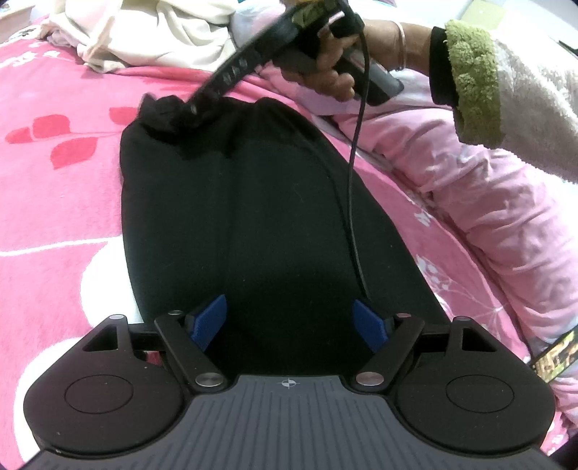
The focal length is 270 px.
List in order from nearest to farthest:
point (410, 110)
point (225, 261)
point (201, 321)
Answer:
point (201, 321), point (225, 261), point (410, 110)

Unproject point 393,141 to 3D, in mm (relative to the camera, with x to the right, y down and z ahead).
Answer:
(165, -149, 385)

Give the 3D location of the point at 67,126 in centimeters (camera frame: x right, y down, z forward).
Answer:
(-21.8, -11.0, 18.5)

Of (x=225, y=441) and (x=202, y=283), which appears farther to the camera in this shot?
(x=202, y=283)

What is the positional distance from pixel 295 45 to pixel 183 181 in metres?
0.156

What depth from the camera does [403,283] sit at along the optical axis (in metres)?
0.195

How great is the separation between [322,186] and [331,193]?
1.0 centimetres

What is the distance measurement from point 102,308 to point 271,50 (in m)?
0.214

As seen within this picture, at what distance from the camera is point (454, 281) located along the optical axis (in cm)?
28.0

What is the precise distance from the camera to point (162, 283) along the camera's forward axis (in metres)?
0.134

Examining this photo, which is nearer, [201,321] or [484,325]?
[201,321]

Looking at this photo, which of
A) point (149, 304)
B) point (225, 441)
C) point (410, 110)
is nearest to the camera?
point (225, 441)

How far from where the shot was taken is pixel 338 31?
0.599 ft

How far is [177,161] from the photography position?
20.0 cm

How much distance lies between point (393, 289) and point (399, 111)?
0.300m

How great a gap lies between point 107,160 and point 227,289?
15.4 centimetres

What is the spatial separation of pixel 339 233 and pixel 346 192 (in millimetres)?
52

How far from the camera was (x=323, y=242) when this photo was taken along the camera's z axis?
0.195 meters

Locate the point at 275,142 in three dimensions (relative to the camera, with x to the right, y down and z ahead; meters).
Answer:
(-0.012, -0.092, 0.253)

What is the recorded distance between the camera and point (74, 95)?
218mm

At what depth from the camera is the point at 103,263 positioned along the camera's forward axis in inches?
5.19

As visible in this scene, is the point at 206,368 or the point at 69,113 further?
the point at 69,113

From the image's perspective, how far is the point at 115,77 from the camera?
0.278m
